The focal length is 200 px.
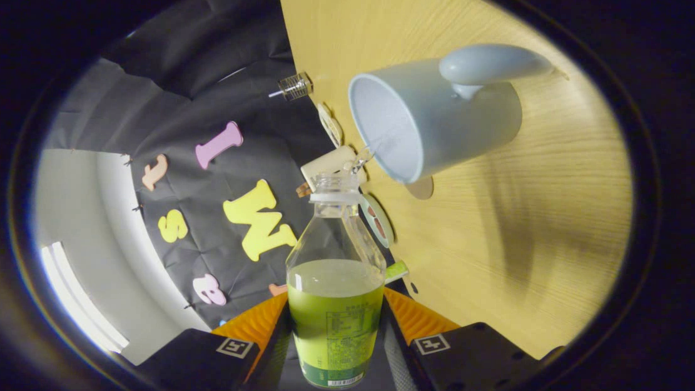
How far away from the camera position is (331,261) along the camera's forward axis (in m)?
0.093

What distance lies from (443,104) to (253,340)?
0.491 feet

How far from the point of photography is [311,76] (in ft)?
1.837

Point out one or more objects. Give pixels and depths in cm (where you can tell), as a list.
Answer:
- white block (331, 161): 52.0 cm
- clear plastic bottle (335, 279)
- pale blue mug (431, 122)
- small tan disc (421, 188)
- round patterned disc (378, 219)
- light wooden table (525, 229)

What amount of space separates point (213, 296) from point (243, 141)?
104.6cm

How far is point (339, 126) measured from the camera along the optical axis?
561 mm

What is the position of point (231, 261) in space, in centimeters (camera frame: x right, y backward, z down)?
(-59.8, -85.9, 38.5)

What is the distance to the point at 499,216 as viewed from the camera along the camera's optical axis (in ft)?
0.529

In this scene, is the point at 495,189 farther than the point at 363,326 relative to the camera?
Yes

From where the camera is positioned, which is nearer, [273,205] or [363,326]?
[363,326]

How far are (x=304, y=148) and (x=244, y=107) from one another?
41.2 cm

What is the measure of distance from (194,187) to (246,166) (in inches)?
13.91

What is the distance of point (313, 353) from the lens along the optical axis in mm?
81

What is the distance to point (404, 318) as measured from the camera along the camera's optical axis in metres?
0.083

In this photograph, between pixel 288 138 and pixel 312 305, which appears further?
pixel 288 138

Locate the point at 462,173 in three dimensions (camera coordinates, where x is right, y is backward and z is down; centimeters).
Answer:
(13.1, -20.2, -3.0)

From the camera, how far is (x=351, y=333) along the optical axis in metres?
0.082

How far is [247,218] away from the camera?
2.772 feet
